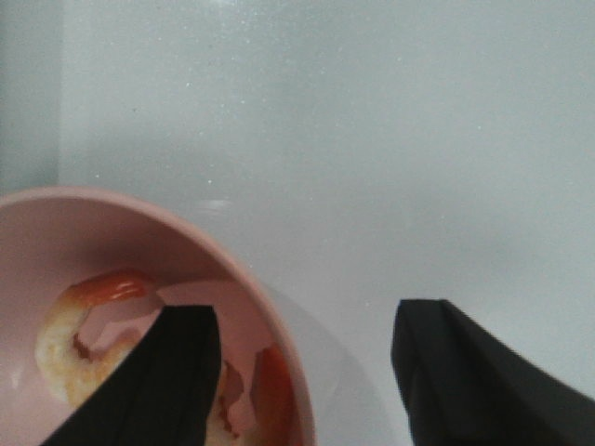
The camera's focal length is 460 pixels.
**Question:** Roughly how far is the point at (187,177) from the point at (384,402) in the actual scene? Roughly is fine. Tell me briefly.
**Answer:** I get 11 cm.

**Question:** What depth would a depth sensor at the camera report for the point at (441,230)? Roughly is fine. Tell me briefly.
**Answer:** It's roughly 17 cm from the lens.

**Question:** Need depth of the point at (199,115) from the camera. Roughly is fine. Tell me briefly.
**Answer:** Estimated at 18 cm.

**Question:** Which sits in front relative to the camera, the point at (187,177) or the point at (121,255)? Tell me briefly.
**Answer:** The point at (121,255) is nearer.

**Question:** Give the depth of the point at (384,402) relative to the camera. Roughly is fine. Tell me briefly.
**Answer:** 17 cm.

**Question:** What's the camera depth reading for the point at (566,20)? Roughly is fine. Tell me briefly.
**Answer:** It's about 16 cm away.

